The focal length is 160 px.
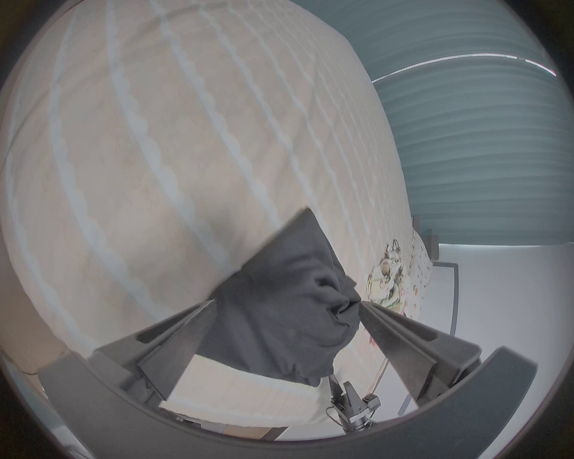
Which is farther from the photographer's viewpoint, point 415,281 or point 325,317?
point 415,281

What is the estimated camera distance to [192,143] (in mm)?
120

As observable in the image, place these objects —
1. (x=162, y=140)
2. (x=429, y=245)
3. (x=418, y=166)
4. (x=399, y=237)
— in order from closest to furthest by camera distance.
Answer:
1. (x=162, y=140)
2. (x=399, y=237)
3. (x=418, y=166)
4. (x=429, y=245)

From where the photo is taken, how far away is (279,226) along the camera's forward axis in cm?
18.8

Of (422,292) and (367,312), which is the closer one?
(367,312)

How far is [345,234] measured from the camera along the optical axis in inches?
11.55

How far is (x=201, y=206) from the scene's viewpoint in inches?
5.10

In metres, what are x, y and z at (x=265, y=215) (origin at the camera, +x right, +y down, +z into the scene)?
(-0.024, -0.017, 0.175)

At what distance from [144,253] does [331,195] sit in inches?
10.39

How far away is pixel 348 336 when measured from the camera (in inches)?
10.92

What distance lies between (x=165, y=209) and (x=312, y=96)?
0.307 metres

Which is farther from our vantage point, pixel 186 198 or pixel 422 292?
pixel 422 292

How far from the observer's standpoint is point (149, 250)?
9.9 centimetres

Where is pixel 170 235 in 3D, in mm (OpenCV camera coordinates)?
(-97, 4, 112)

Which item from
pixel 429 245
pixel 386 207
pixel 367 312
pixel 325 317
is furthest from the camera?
pixel 429 245

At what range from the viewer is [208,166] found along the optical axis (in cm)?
13.2

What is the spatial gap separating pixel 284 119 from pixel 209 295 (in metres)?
0.238

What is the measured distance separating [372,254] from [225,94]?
0.463 meters

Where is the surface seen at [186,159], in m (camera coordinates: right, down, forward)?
(-0.090, -0.064, 0.118)

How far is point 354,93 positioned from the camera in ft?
1.271

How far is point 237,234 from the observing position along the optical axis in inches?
6.02

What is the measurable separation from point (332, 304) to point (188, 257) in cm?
21.5

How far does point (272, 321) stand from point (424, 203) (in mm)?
1767
